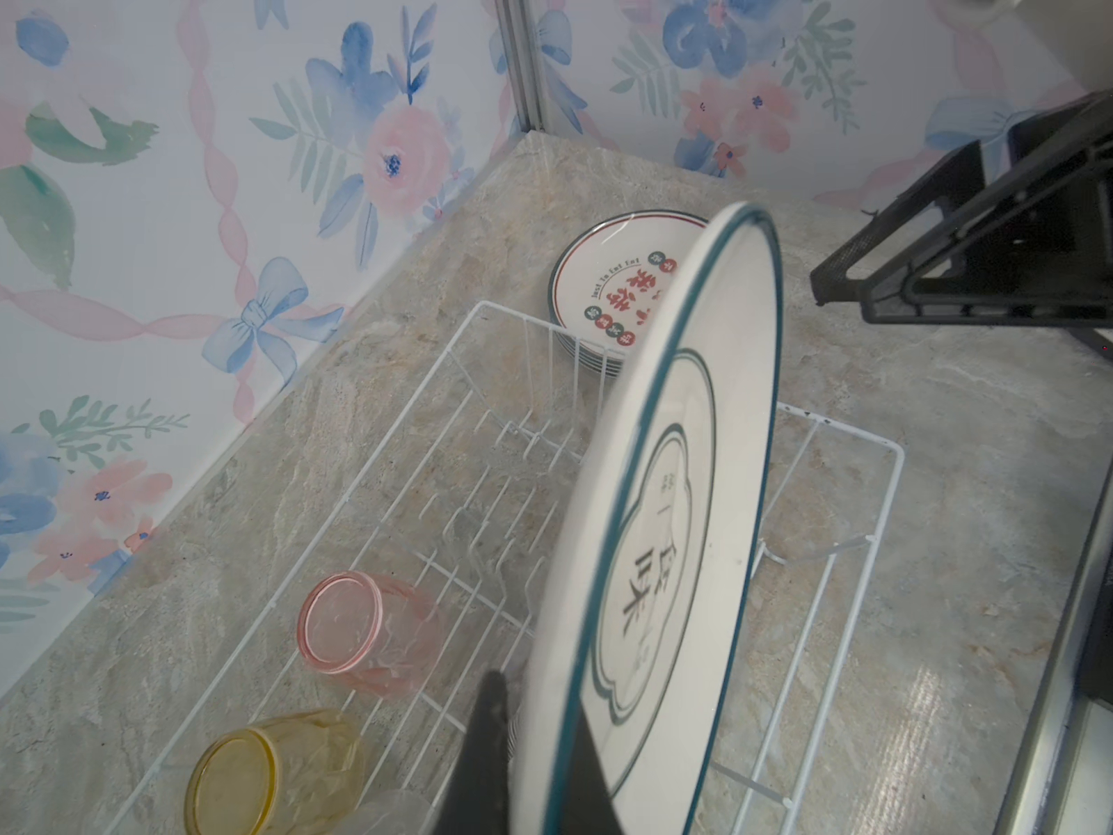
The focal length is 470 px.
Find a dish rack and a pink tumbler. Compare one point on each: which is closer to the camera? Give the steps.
Dish rack: pixel (448, 514), depth: about 46.2 cm
Pink tumbler: pixel (369, 624), depth: about 31.4 cm
Comparison: 31.4 < 46.2
Answer: pink tumbler
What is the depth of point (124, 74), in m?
0.387
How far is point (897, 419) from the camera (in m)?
0.408
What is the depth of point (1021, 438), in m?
0.380
